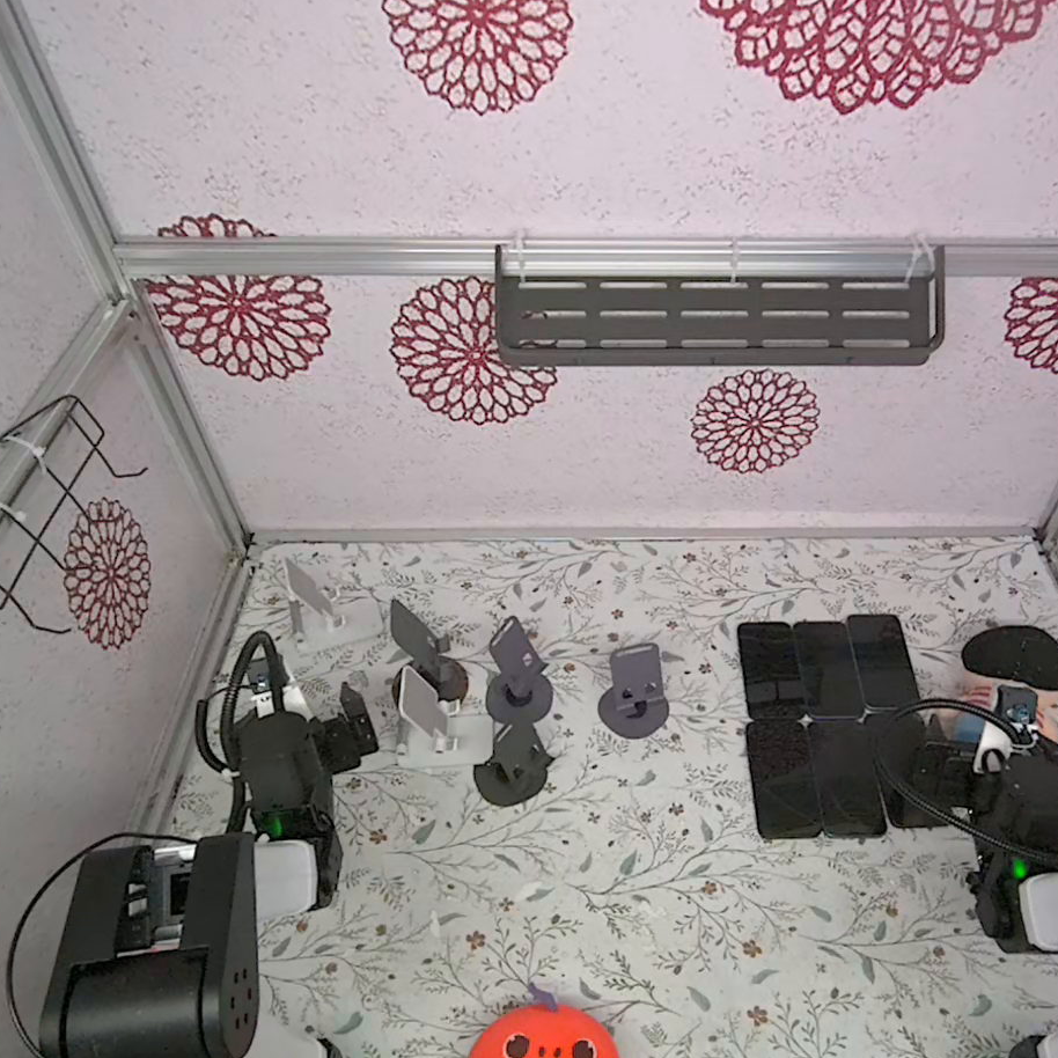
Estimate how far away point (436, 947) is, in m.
0.87
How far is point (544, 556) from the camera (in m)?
1.22
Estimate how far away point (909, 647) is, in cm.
111.2
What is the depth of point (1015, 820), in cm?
73.8
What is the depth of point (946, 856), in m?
0.93
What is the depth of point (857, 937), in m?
0.88
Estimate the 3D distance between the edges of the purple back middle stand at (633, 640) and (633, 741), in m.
0.13
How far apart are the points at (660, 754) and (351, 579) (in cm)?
49.9
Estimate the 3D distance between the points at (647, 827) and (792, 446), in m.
0.56
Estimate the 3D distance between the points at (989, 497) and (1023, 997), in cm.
69.4
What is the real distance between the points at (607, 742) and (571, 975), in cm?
27.1
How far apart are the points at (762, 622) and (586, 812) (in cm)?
35.9
